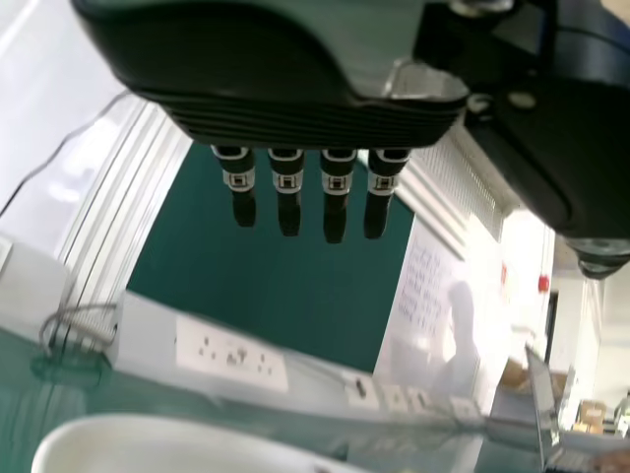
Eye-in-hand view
the surface at (22, 318) depth (from camera) = 32.1 centimetres
distance from camera to the surface at (112, 363) = 39.0 centimetres
true distance the surface at (22, 318) to the surface at (7, 304) = 2.3 centimetres
more distant of the surface at (17, 157) / the surface at (196, 185) = the surface at (196, 185)
larger camera distance the surface at (7, 304) or the surface at (97, 209) = the surface at (97, 209)
the surface at (107, 120) depth (from camera) = 48.3 centimetres
distance the surface at (17, 157) to the surface at (112, 363) = 28.9 centimetres
